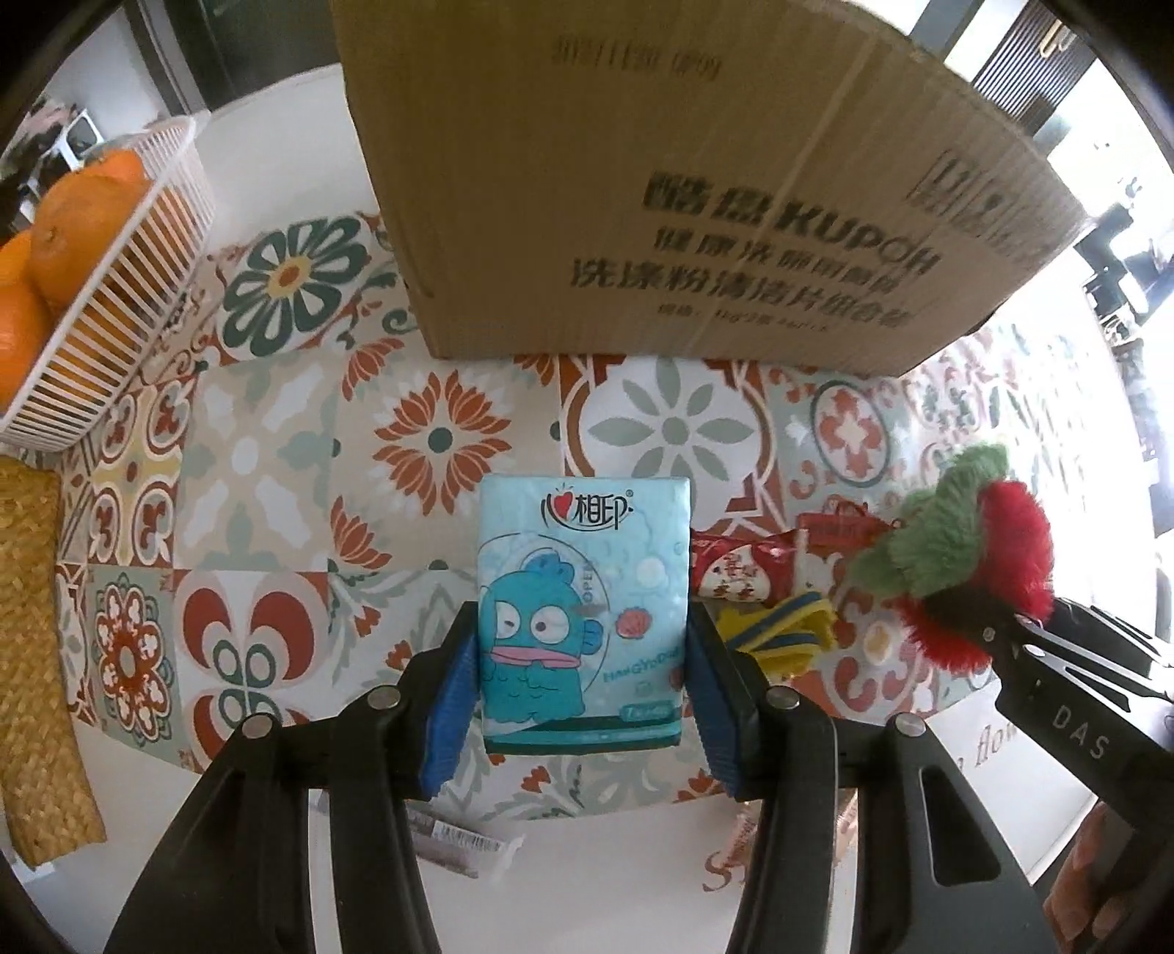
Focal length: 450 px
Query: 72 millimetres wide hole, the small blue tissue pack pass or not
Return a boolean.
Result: true
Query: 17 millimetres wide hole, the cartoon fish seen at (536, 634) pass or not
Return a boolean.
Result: false
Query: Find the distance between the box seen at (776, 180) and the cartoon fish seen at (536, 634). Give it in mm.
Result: 125 millimetres
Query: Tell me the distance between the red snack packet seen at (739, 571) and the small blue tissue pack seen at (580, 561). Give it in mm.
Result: 74 millimetres
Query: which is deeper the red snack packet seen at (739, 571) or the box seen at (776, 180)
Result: the red snack packet
